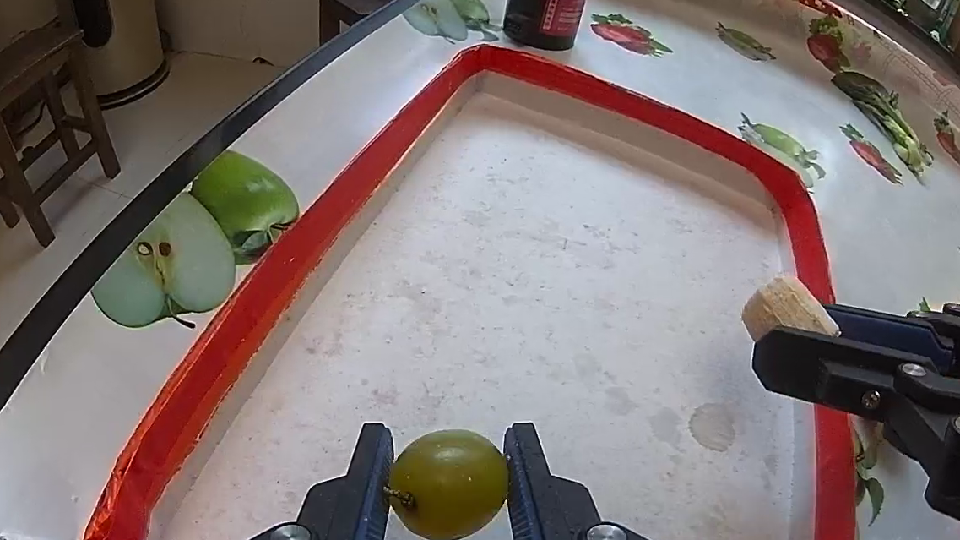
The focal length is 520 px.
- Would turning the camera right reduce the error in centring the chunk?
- yes
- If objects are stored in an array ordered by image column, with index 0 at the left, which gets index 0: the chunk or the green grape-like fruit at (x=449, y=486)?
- the green grape-like fruit
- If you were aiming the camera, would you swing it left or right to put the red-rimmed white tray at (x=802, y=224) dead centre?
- right
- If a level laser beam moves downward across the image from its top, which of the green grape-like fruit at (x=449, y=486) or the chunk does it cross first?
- the chunk
